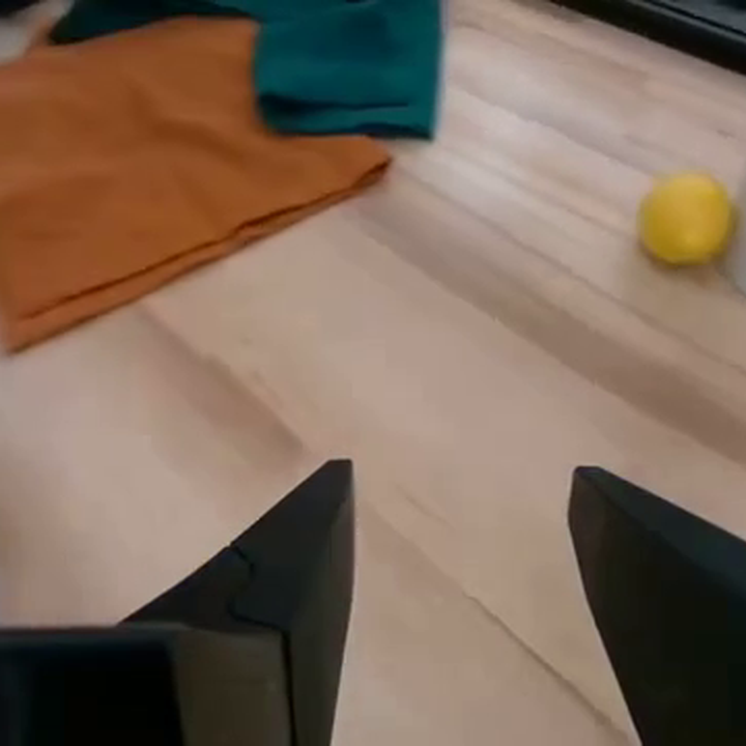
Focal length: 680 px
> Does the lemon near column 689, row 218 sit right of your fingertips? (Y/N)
Y
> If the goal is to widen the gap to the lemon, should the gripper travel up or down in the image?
down
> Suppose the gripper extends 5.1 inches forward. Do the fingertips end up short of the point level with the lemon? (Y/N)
Y
